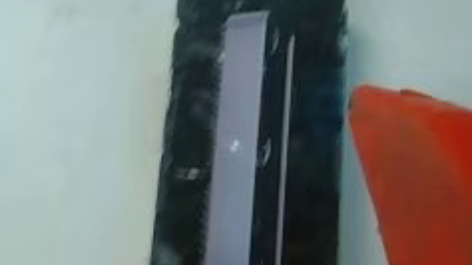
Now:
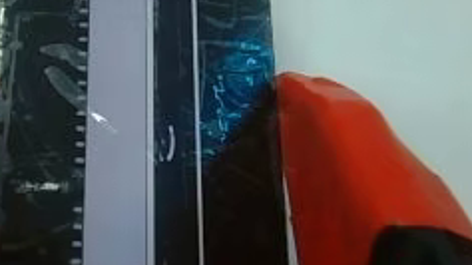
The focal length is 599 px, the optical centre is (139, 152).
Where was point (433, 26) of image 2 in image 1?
out of view
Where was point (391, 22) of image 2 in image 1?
out of view
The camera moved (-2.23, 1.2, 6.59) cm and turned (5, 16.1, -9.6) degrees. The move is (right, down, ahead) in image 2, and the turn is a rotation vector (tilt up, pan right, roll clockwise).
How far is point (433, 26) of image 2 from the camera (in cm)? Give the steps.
Same point in image 1: out of view, so can't triangulate
Estimated depth ≈ 17.1 cm
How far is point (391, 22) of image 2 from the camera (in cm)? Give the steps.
Same point in image 1: out of view, so can't triangulate
Estimated depth ≈ 16.9 cm
